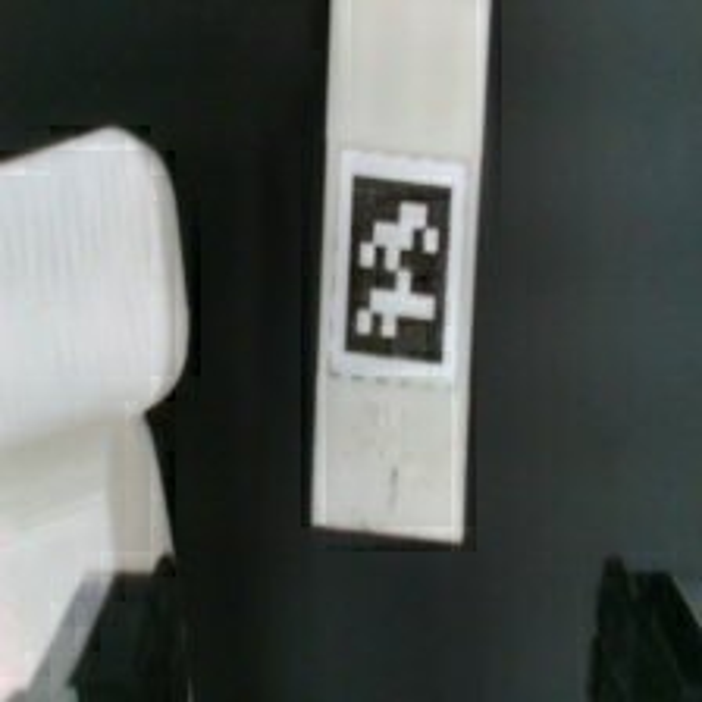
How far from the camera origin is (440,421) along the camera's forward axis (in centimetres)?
10.1

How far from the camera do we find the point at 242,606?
0.430ft

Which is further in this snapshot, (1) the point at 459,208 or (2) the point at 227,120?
(2) the point at 227,120

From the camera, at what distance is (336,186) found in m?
0.10

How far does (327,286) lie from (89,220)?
0.05 meters

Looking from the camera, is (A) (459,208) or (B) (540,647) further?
(B) (540,647)

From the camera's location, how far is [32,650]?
10.1 cm

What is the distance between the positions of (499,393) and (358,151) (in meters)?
0.06

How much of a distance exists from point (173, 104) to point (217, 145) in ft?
0.04

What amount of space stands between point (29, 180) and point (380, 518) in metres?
0.09

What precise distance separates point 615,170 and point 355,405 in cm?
7.9

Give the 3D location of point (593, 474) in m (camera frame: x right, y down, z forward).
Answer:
(0.062, 0.019, 0.131)

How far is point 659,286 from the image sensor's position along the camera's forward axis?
0.13 metres

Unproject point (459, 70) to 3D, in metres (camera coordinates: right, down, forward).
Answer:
(0.021, -0.031, 0.099)

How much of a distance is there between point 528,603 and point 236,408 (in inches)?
3.23

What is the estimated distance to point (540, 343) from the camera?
0.13 m

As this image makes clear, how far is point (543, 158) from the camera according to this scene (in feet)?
0.42

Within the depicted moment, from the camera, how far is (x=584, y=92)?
0.13m

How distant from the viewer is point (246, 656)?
5.17 inches

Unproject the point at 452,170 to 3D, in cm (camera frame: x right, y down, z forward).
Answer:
(1.9, -2.0, 10.0)

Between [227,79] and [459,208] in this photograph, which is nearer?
[459,208]
